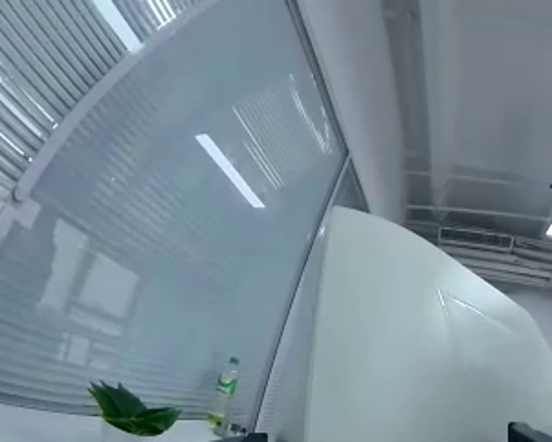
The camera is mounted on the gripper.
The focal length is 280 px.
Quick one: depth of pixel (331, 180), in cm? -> About 159.5cm.
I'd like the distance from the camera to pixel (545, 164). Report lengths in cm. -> About 184.7cm.
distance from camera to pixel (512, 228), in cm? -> About 252.9cm.
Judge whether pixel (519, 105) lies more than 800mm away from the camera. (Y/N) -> Y.
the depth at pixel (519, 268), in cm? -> About 227.0cm.
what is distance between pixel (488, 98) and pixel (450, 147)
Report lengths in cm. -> About 64.0cm.
